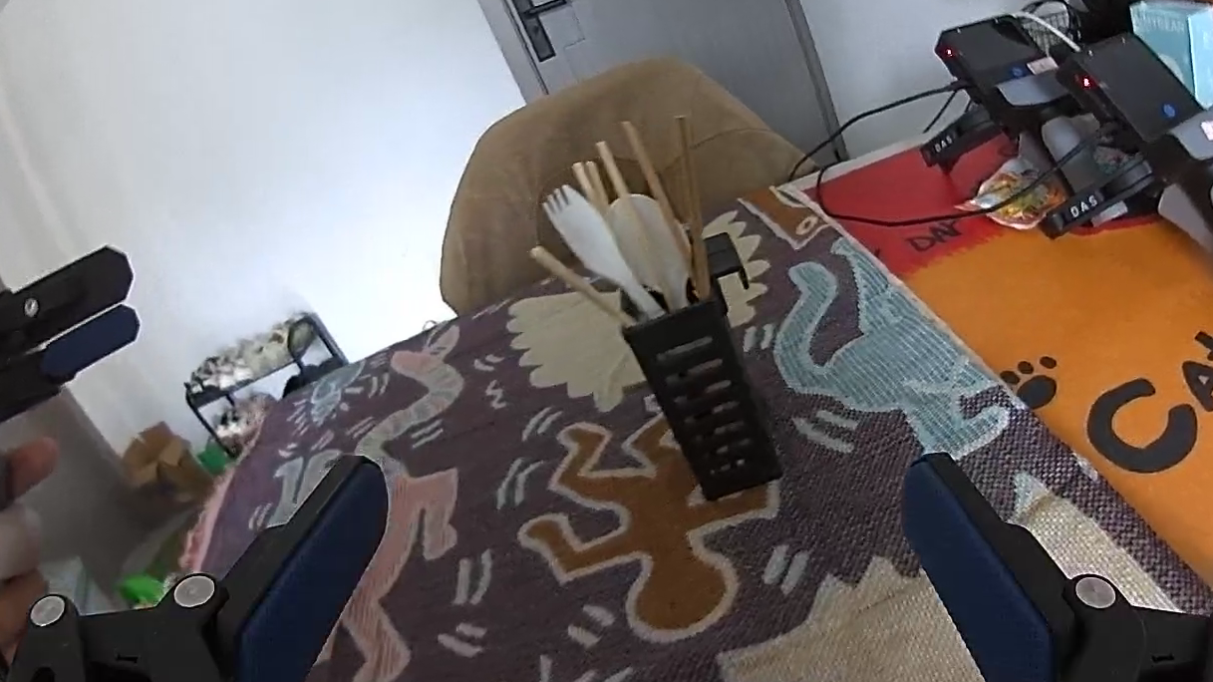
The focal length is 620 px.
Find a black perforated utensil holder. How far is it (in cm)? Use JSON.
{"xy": [684, 352], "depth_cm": 27.8}
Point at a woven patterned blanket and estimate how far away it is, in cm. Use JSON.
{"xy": [579, 676], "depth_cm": 24.9}
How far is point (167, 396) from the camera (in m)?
2.017
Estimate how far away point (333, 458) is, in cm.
51.7
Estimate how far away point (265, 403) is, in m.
1.901
